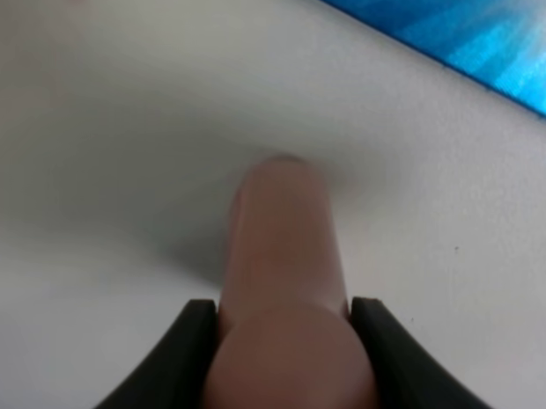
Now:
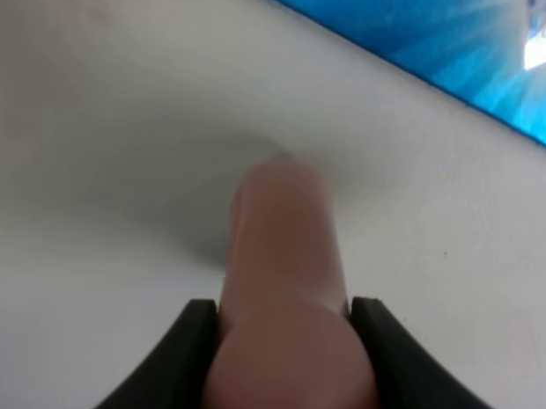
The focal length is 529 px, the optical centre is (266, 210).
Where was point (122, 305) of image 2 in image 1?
[104, 309]
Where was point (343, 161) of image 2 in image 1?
[341, 150]
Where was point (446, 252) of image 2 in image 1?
[456, 247]
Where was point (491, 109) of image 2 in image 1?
[516, 93]
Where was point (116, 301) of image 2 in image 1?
[97, 305]
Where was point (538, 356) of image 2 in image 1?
out of view
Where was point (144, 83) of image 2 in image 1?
[116, 67]
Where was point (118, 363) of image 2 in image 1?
[103, 370]
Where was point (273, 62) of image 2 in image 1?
[261, 40]
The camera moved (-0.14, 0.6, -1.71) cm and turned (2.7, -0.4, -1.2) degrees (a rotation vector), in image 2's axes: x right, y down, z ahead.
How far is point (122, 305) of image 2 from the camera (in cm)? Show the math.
In image 1: (104, 309)
Lens distortion: small
Without the rotation = (104, 309) rotated by (-2.7, 0.4, 1.2) degrees = (104, 331)
Disparity in y = 331 − 305 = 26 px
Pixels from centre = 331 − 210 = 121 px
Depth = (focal length × move down − pixels from centre × move ahead) / disparity = (529 × 0.6 − 121 × (-1.71)) / 26 = (317.4 − (-206.91)) / 26 = 524.31 / 26 = 20.2 cm
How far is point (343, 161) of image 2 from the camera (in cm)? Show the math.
In image 1: (341, 150)
Lens distortion: small
Without the rotation = (341, 150) rotated by (-2.7, 0.4, 1.2) degrees = (345, 177)
Disparity in y = 177 − 161 = 16 px
Pixels from centre = 177 − 210 = -33 px
Depth = (focal length × move down − pixels from centre × move ahead) / disparity = (529 × 0.6 − (-33) × (-1.71)) / 16 = (317.4 − 56.43) / 16 = 260.97 / 16 = 16.3 cm
